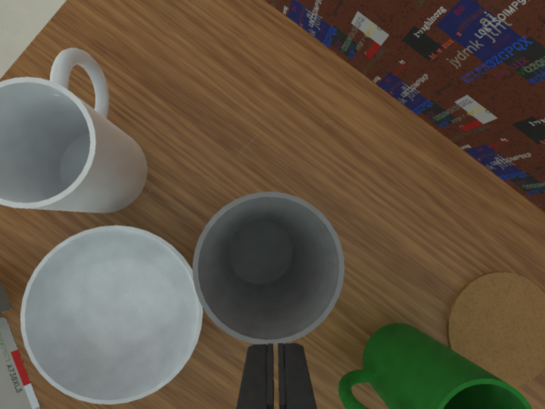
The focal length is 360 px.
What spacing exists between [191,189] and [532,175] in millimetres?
687

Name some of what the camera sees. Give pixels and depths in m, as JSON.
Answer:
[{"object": "cup", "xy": [268, 268], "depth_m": 0.310}, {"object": "bowl", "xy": [110, 315], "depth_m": 0.297}, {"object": "mug", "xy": [425, 375], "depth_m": 0.230}, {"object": "coaster", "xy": [500, 326], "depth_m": 0.325}]

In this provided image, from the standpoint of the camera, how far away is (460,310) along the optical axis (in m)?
0.323

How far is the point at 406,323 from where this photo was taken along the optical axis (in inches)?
12.68

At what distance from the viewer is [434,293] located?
326 mm

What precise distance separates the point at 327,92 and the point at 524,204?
0.215 meters

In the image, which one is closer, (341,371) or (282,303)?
(282,303)

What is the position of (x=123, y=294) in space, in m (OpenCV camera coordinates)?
(-0.125, 0.075, 0.299)

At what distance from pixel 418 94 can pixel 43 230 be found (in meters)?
0.661

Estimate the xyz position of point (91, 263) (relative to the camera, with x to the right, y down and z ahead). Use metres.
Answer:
(-0.148, 0.049, 0.292)

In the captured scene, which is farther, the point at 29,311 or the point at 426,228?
the point at 426,228

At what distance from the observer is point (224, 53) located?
1.050ft

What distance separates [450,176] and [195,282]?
0.257 m

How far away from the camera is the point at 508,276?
1.076 feet

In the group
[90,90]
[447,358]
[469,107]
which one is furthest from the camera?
[469,107]

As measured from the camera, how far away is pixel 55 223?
30.1cm

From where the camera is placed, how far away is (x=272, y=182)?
31.8 cm

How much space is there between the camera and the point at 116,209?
0.297m
